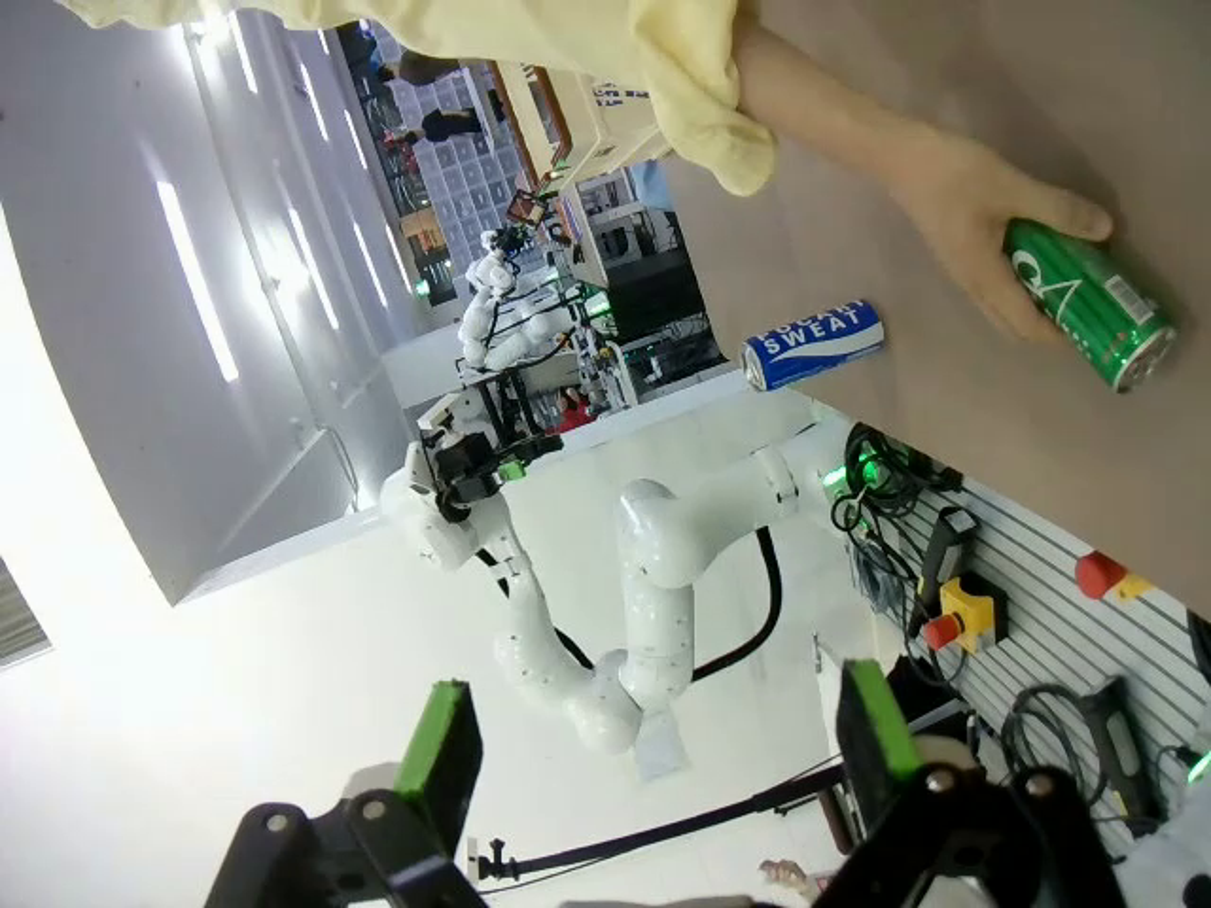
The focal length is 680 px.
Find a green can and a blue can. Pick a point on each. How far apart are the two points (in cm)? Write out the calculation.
Green can: pixel (1088, 303), depth ≈ 28.8 cm
Blue can: pixel (812, 347), depth ≈ 59.8 cm
Offset across the image ≈ 6.9 cm
Depth offset = 59.8 - 28.8 = 31.0 cm
Total distance = √(offset across the image² + depth offset²) = √(6.9² + 31.0²) = 31.8 cm
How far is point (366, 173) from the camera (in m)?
6.340
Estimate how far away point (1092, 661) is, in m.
0.576
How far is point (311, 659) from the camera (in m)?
2.043
